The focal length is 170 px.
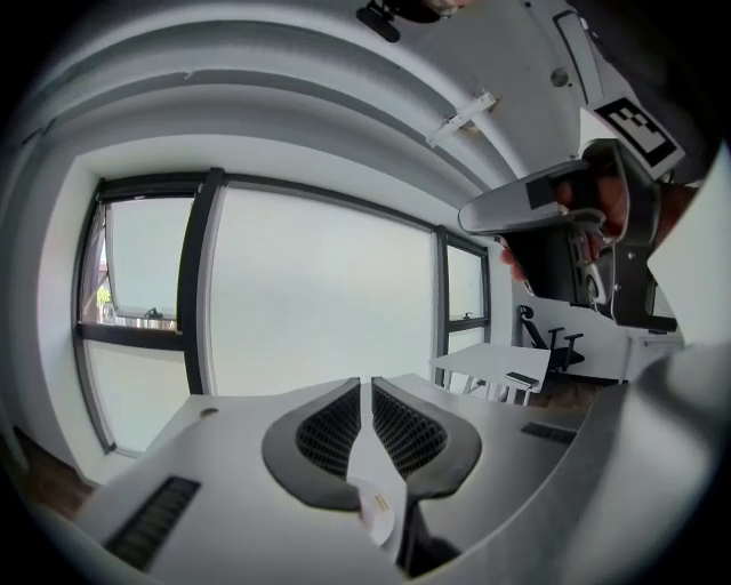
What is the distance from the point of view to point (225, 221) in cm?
70.3

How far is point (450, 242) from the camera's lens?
4.640 ft

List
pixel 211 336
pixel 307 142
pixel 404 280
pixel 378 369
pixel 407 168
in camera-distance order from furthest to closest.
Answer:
pixel 404 280, pixel 378 369, pixel 407 168, pixel 211 336, pixel 307 142

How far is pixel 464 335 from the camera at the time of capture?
1.546 metres

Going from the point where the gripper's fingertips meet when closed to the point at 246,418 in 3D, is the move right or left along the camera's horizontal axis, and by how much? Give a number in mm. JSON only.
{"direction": "left", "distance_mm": 338}

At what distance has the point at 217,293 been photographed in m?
0.690

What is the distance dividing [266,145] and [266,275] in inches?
24.15

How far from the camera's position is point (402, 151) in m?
0.832

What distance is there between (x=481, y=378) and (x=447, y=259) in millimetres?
999

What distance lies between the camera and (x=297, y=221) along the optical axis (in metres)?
0.888

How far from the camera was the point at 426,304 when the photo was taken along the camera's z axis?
134.9 centimetres

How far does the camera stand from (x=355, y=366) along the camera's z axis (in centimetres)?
103.4

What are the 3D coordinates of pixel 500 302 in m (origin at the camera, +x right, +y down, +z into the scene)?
(1.503, 0.085, 1.632)

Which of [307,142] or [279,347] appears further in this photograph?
[279,347]

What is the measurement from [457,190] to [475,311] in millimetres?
1237

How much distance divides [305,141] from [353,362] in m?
1.198

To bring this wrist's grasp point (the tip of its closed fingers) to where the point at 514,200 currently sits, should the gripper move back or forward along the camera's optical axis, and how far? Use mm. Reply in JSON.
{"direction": "back", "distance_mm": 21}

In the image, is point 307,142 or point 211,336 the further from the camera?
point 211,336

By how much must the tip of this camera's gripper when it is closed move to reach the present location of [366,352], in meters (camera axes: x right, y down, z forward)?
(-0.006, 0.319, 0.963)

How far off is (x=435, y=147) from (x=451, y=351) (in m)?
1.573

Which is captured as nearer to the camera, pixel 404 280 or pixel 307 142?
pixel 307 142

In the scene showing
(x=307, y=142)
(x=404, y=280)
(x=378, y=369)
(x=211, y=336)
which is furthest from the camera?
(x=404, y=280)

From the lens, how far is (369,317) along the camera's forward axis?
3.586 feet

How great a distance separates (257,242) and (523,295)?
2.809m

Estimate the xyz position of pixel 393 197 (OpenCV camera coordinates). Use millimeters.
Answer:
(174, -612, 989)

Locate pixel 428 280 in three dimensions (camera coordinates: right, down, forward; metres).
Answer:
(0.522, -0.117, 1.372)

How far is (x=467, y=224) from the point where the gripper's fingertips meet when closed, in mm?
138
